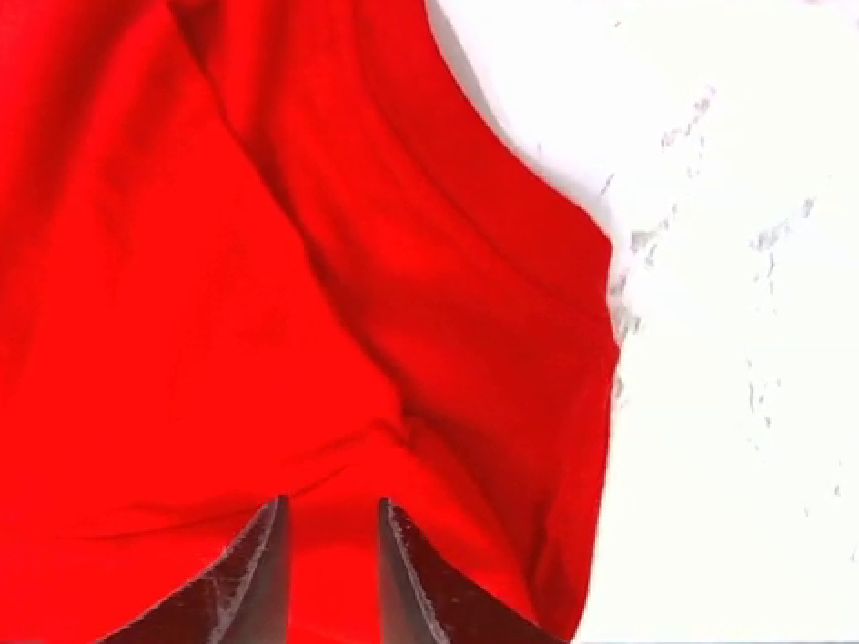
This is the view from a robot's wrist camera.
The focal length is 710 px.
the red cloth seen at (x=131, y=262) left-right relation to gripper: left
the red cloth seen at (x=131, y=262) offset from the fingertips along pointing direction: 9.4 centimeters
